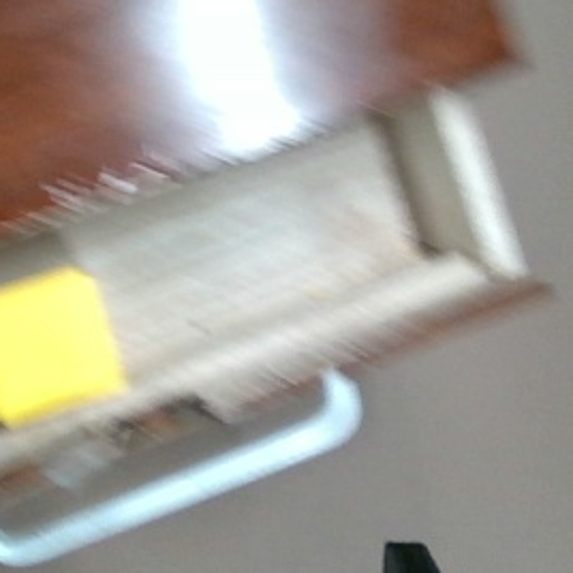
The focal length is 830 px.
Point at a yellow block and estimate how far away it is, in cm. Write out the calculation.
Pixel: (37, 332)
Edges: (21, 280), (62, 409)
Size in the image = √((62 - 21)² + (409 - 280)²) = 135 px
Physical size ≈ 5.9 cm
Distance from the camera = focal length × physical size / size in the image = 830 × 5.9 / 135 = 36.3 cm
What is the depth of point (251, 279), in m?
0.399
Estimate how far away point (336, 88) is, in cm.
30.1
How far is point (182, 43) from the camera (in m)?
0.295
